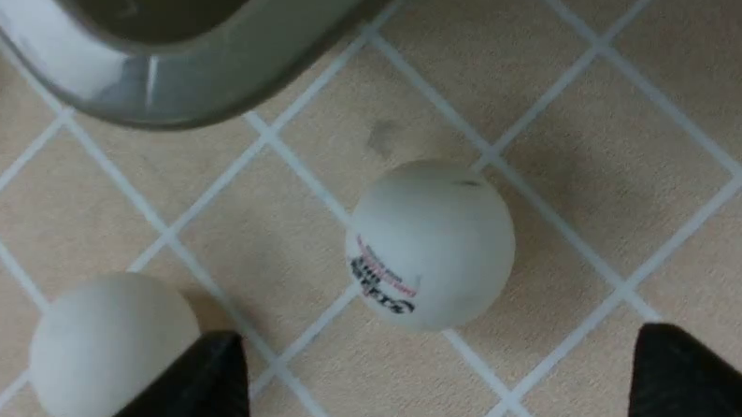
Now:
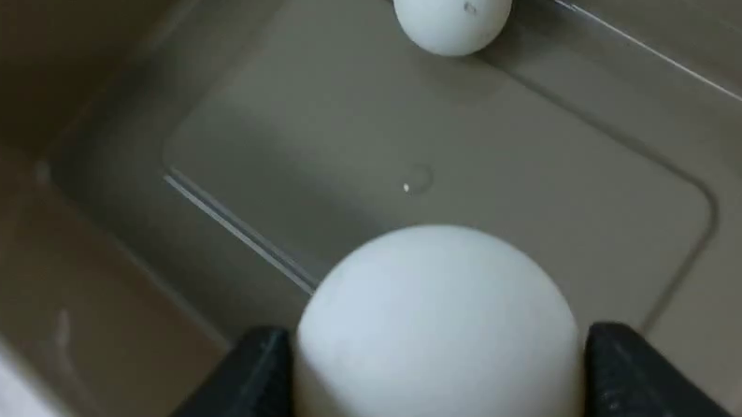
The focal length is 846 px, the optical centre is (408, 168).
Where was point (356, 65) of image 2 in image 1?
out of view
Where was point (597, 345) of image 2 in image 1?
on the gripper
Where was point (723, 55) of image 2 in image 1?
out of view
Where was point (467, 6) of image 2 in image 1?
out of view
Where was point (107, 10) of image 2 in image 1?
out of view
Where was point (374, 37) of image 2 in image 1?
out of view
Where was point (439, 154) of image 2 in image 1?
out of view
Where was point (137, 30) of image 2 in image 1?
out of view
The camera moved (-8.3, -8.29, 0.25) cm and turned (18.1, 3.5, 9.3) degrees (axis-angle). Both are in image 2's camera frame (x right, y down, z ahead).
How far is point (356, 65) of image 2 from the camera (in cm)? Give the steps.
Match in image 1: out of view, so can't triangulate
Depth by eye ≈ 30.5 cm
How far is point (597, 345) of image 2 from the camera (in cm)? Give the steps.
Match in image 1: it moves with the camera, so can't triangulate
Depth by eye ≈ 10.7 cm
